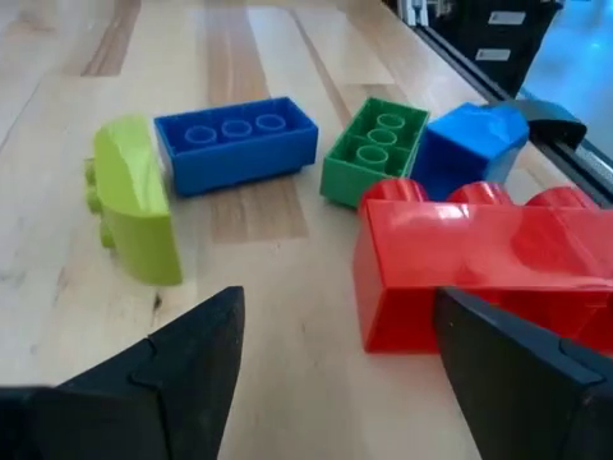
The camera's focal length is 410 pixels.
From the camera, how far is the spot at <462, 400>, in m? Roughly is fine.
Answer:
0.09 meters.
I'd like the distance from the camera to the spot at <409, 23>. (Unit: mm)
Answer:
374 millimeters.
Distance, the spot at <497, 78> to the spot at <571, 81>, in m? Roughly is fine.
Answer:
2.45 meters.
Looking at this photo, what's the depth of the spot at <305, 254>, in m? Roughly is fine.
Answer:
0.16 meters.
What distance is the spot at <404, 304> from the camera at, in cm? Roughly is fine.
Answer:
11 centimeters.
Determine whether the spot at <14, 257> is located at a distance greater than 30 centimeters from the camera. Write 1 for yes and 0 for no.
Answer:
0
